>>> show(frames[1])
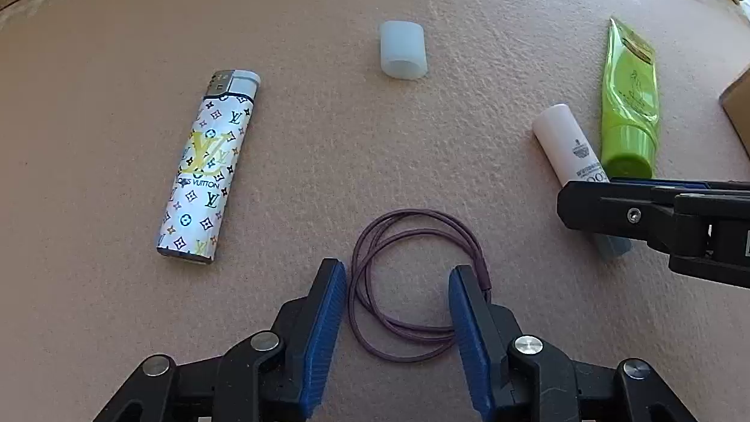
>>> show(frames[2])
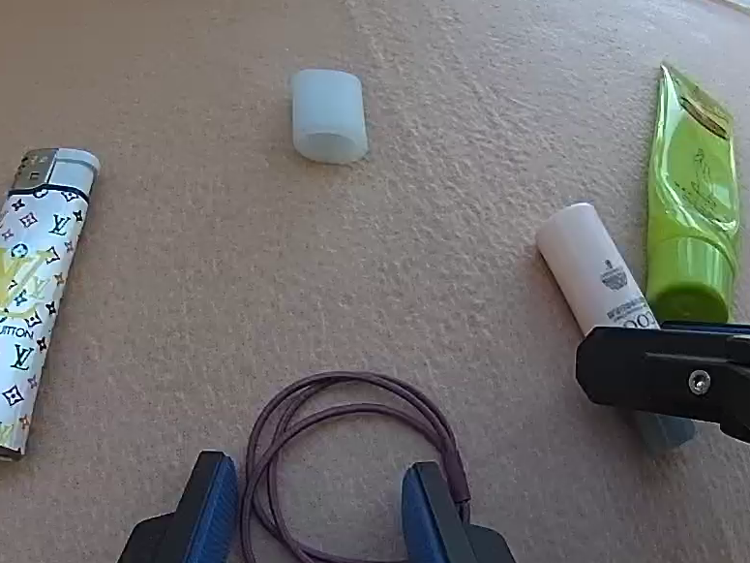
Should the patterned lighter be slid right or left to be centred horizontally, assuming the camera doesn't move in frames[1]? right
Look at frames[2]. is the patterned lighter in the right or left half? left
